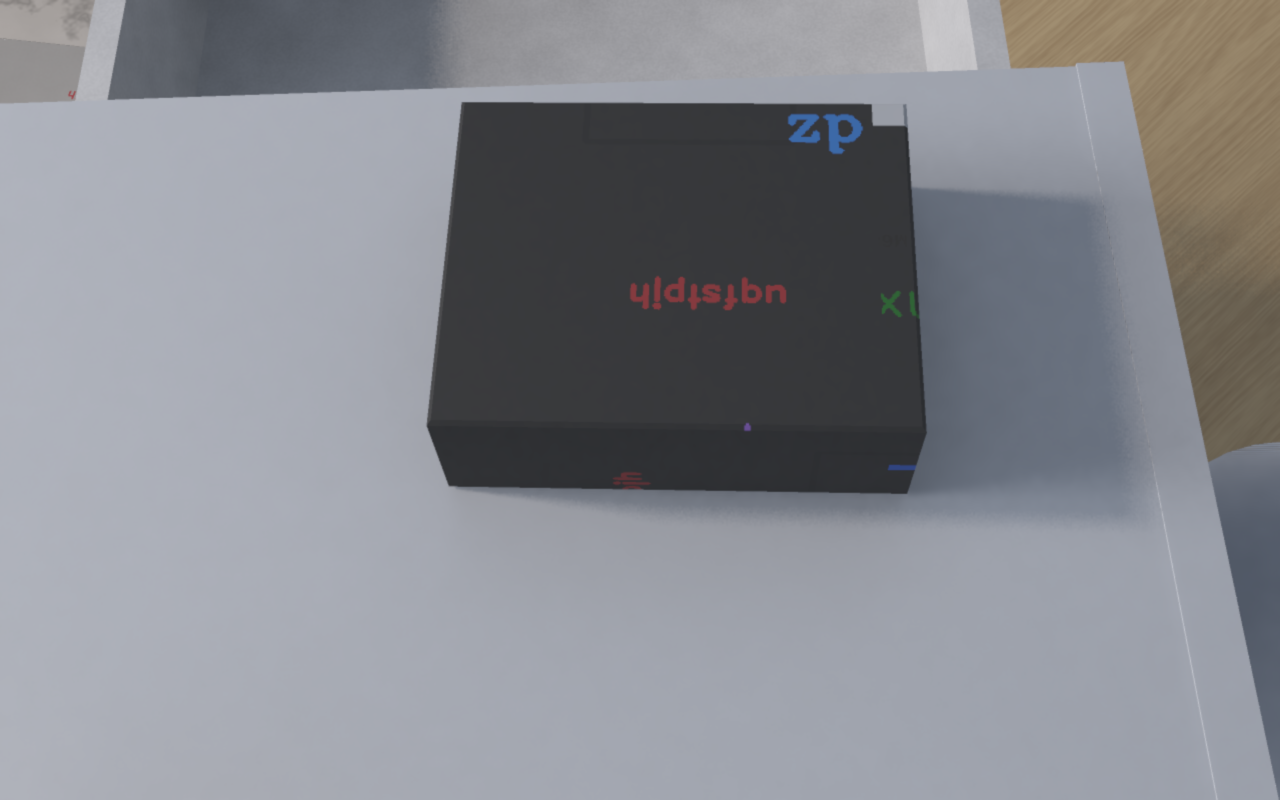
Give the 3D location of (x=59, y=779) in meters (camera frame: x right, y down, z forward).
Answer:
(-0.103, 0.067, 0.263)

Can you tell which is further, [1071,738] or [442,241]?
[442,241]

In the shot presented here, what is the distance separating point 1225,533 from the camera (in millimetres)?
364

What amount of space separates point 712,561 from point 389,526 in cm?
6.2

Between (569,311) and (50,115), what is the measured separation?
0.465 ft

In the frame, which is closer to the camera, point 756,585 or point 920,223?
point 756,585

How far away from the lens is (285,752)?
0.264 metres

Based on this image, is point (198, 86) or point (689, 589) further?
point (198, 86)

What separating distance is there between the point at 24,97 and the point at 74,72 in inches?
0.76

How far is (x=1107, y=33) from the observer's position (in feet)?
2.498

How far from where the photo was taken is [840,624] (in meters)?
0.272

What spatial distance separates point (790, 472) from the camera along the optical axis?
27.5cm

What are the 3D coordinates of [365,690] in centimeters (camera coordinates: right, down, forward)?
(-5.0, 5.3, 26.9)

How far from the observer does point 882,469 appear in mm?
272

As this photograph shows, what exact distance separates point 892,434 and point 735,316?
0.036m

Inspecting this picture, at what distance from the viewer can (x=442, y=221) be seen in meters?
0.315

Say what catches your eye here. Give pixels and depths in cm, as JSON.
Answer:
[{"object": "box", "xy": [680, 299], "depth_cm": 27.1}]

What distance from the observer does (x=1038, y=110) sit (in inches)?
12.71
